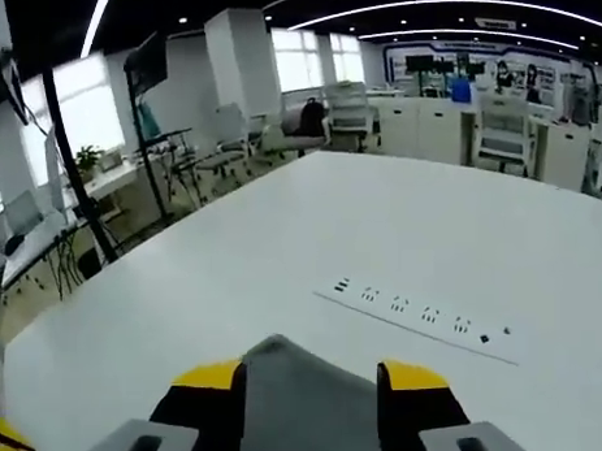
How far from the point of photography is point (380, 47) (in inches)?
235.71

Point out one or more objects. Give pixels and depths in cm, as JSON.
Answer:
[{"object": "white power strip", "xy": [419, 319], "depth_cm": 28.9}, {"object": "white table", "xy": [263, 251], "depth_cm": 47.6}, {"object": "grey towel", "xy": [295, 446], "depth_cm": 17.3}]

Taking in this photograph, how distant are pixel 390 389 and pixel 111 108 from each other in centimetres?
494.0

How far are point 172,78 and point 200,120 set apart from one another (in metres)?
0.98

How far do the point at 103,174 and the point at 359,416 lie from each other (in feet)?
9.39

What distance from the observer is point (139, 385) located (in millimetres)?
253

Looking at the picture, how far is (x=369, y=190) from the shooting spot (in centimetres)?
63.5

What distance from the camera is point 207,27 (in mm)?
3556

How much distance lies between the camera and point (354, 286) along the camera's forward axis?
14.26 inches

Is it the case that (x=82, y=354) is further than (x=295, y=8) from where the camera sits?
No

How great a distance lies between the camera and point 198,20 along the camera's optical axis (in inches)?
137.35

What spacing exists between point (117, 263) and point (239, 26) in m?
4.38

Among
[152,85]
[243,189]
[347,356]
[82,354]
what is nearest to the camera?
[347,356]

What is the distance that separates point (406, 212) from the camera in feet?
1.70

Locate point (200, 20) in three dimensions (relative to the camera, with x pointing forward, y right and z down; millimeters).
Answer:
(3520, -1704, -3554)

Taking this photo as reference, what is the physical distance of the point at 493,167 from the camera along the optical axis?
226.0cm

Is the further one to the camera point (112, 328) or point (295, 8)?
point (295, 8)

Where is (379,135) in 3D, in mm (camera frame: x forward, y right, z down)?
(2555, 765, -894)
